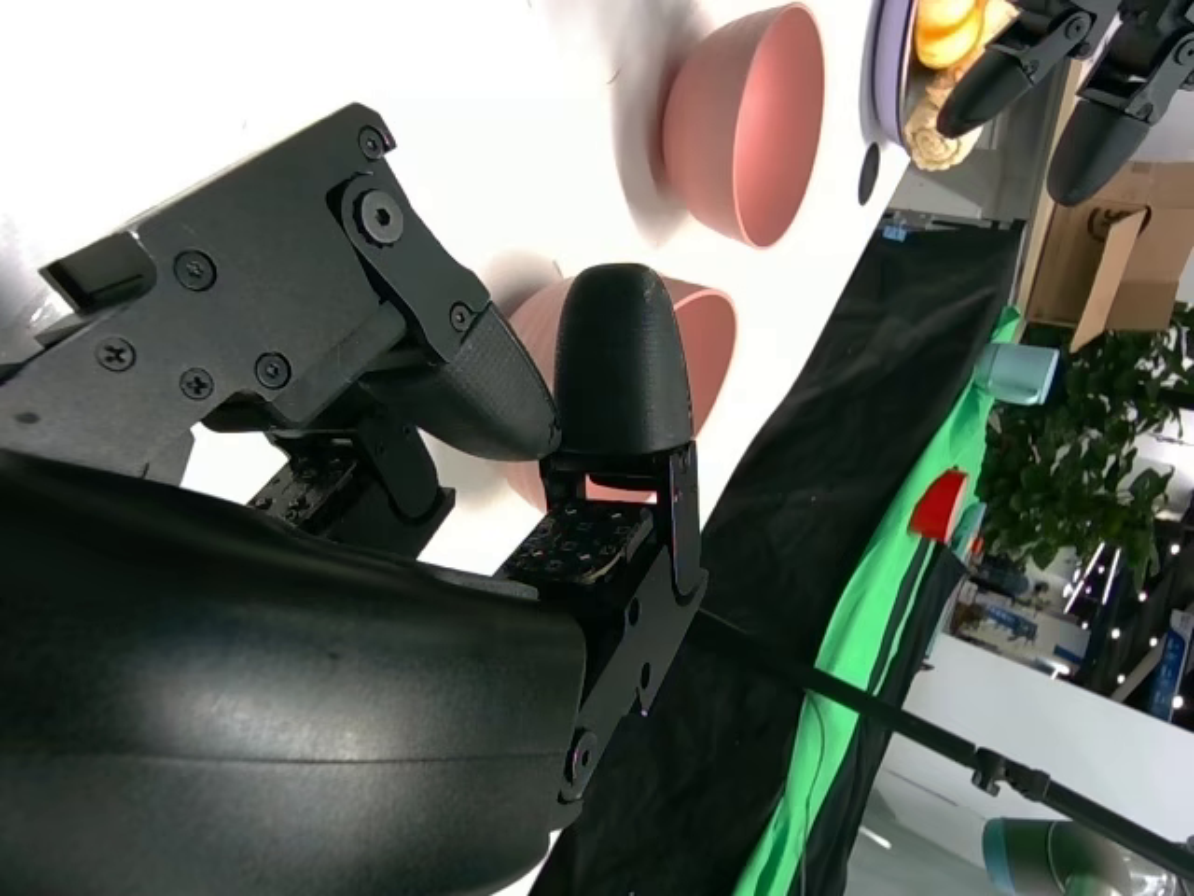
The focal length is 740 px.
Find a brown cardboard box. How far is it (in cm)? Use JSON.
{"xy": [1116, 251], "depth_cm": 138.1}
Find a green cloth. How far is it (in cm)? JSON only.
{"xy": [851, 644], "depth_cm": 90.7}
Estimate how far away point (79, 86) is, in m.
0.177
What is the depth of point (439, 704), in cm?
7.5
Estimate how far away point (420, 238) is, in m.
0.087
